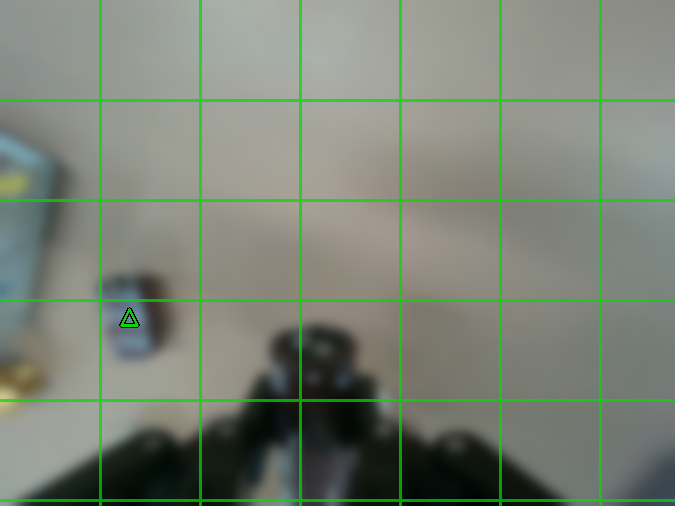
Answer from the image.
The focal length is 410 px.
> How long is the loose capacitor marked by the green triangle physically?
0.051 meters.
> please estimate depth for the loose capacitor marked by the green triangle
0.233 meters.
